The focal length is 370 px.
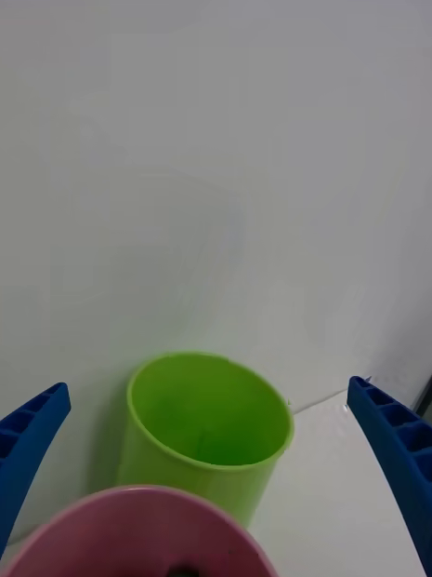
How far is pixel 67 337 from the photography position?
0.328 metres

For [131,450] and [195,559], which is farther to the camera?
[131,450]

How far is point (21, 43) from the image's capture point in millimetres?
217

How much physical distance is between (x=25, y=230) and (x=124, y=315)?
0.406 feet

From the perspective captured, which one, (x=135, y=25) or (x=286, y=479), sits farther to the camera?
(x=286, y=479)

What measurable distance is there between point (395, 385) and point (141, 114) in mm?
1021

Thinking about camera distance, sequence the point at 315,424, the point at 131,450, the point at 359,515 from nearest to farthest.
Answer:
1. the point at 131,450
2. the point at 359,515
3. the point at 315,424

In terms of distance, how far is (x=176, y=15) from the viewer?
263mm

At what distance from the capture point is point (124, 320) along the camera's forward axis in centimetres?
35.8

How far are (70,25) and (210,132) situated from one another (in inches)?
5.23

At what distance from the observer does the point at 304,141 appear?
1.308 ft

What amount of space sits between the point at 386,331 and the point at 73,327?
0.699 meters

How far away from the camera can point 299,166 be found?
412mm

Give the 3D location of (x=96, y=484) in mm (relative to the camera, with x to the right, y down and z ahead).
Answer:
(-146, 239, 441)

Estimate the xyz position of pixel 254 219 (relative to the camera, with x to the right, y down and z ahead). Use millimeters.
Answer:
(42, -77, 405)

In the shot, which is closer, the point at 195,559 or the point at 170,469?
the point at 195,559

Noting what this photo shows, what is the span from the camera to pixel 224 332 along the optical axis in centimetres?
46.2

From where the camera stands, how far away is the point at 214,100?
1.024 ft

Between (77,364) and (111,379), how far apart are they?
0.046 m

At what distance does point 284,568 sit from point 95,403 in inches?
12.34

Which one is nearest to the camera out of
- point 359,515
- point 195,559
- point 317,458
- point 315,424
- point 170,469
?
point 195,559

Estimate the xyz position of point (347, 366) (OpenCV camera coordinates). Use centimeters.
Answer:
(27.4, 16.1, 76.0)

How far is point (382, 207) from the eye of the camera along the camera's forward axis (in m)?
0.560
